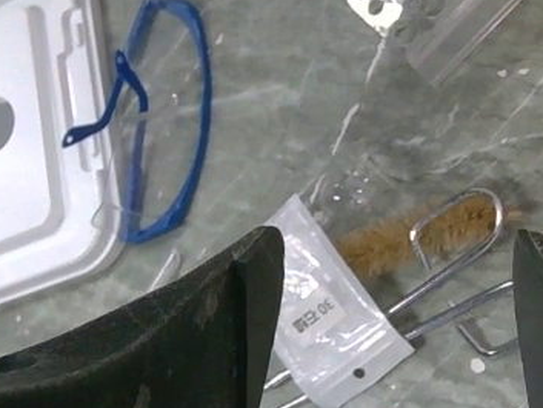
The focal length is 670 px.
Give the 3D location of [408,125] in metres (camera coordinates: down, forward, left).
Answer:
(-0.041, 0.344, -0.072)

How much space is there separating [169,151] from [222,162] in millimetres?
37

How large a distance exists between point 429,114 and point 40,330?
0.882 ft

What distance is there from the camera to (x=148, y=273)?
0.411 metres

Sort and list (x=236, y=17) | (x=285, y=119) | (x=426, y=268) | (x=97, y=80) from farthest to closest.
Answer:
(x=97, y=80) > (x=236, y=17) > (x=285, y=119) > (x=426, y=268)

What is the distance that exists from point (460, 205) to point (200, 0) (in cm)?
21.4

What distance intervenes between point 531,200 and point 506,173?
19 mm

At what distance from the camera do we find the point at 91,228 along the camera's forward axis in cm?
41.8

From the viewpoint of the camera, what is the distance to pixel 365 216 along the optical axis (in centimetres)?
34.0

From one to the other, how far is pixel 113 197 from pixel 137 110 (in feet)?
0.184

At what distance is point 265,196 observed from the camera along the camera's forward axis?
0.380m

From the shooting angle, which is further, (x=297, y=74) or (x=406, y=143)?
(x=297, y=74)

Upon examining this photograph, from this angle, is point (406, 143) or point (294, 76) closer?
point (406, 143)

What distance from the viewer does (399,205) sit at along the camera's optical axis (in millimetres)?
338

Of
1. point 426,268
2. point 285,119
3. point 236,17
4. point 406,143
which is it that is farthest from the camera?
point 236,17

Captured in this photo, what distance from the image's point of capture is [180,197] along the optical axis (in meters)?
0.402

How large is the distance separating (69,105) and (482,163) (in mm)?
256

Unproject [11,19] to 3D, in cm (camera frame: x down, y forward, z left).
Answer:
(-12.1, 47.4, 16.5)

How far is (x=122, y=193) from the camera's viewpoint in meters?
0.421

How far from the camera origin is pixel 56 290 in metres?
0.443

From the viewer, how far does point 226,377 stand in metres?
0.119

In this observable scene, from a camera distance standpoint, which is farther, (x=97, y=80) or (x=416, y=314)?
(x=97, y=80)

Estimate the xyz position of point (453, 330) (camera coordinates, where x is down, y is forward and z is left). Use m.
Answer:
(0.062, 0.319, -0.088)
